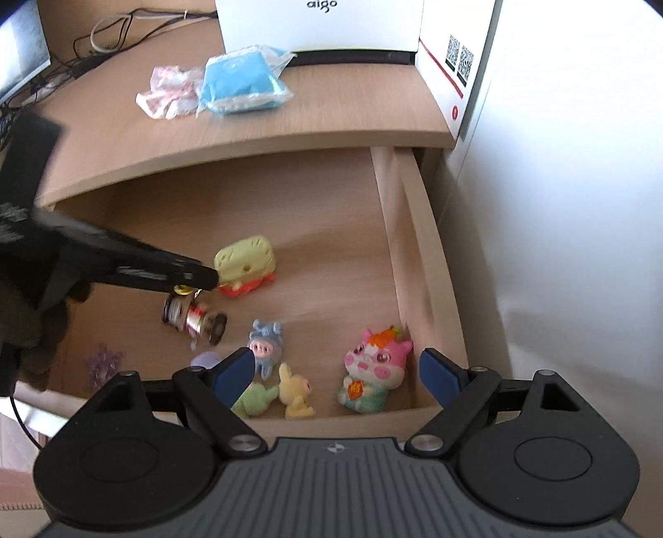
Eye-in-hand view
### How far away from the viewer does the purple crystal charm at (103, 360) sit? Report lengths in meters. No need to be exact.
0.26

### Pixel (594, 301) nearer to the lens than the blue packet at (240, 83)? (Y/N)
Y

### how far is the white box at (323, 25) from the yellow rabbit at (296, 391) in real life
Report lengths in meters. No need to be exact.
0.37

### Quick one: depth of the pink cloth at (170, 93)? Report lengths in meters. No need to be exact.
0.24

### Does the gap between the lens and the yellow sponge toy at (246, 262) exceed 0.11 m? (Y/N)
Y

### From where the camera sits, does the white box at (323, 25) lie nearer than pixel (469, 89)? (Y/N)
N

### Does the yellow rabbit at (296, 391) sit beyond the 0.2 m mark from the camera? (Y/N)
Y

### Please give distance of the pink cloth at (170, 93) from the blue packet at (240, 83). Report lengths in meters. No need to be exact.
0.09

